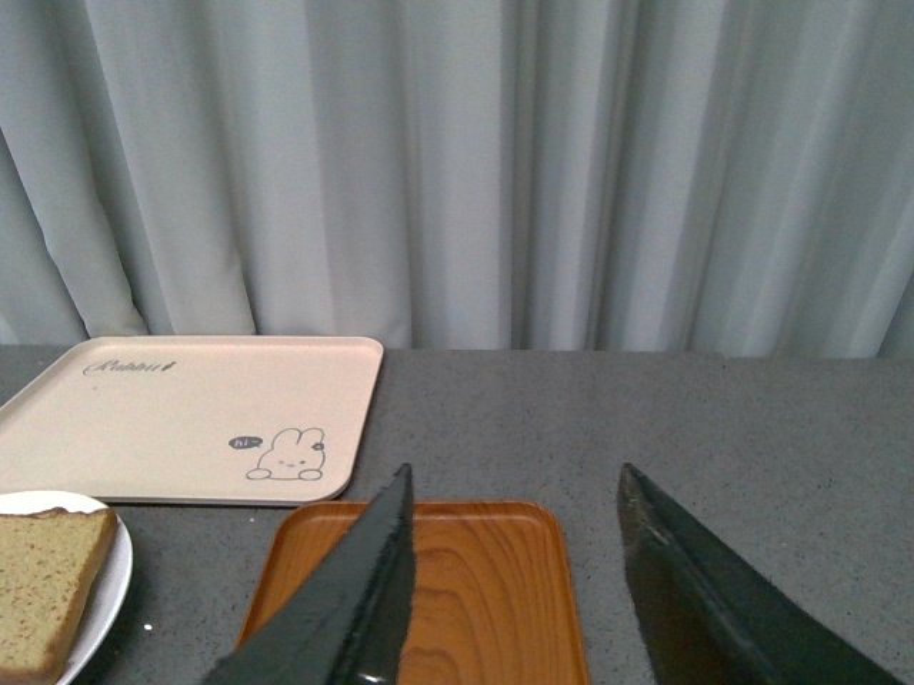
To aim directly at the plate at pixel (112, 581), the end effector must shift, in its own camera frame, down.
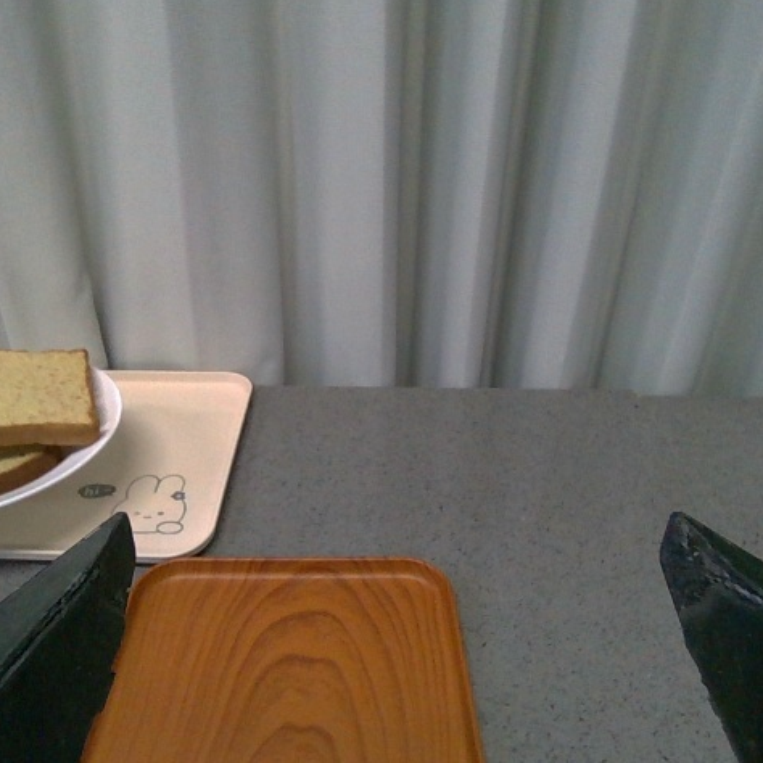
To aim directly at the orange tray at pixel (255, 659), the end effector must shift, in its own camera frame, down.
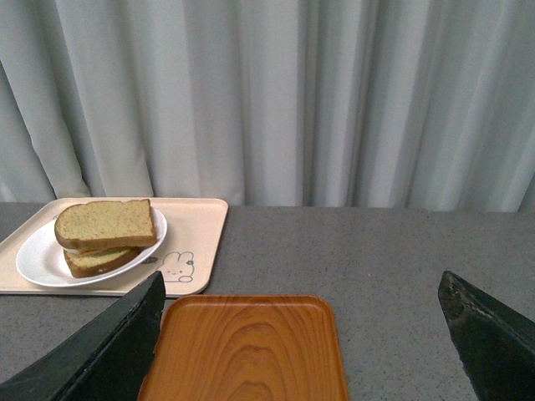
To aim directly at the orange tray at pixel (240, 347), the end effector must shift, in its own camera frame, down.
